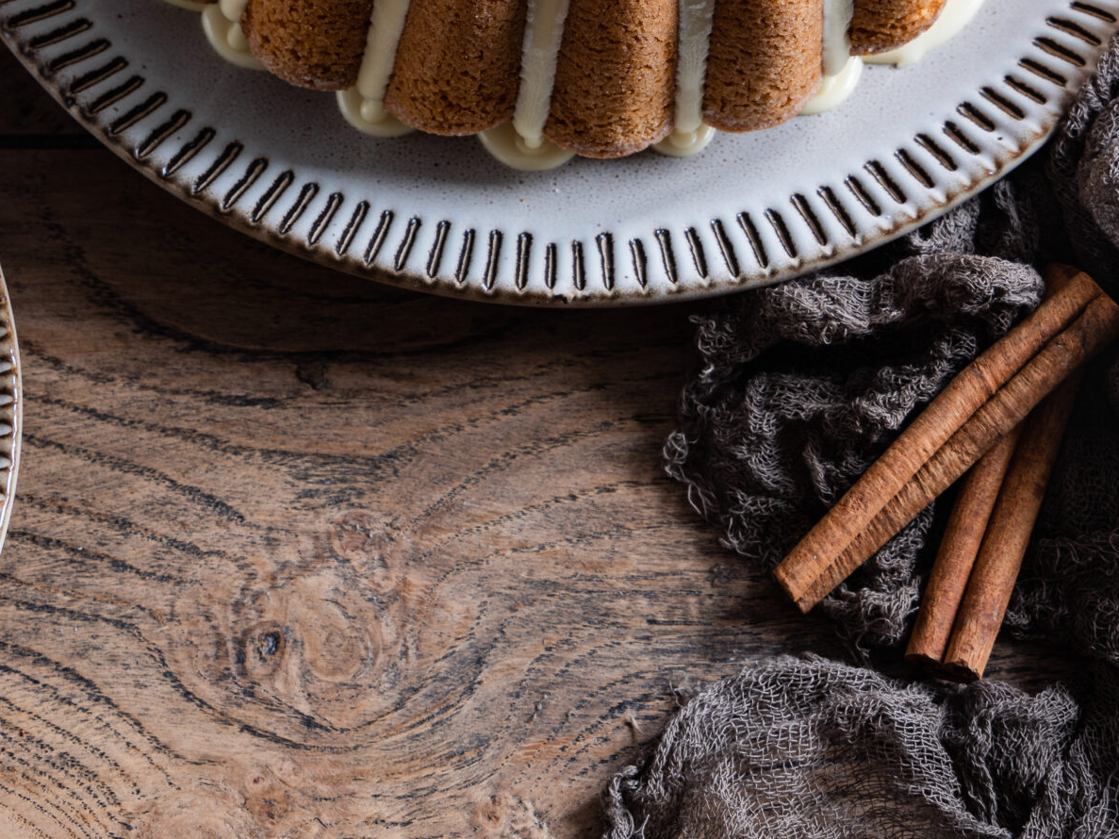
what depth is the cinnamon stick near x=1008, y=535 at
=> 66.0 centimetres
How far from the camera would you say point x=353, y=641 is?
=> 66.1 centimetres
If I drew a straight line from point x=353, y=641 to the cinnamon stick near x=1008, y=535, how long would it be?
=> 14.8 centimetres
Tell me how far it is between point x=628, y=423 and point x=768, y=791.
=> 8.6 centimetres
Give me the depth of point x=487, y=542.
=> 67.0 centimetres
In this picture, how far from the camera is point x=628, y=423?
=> 67.8 centimetres
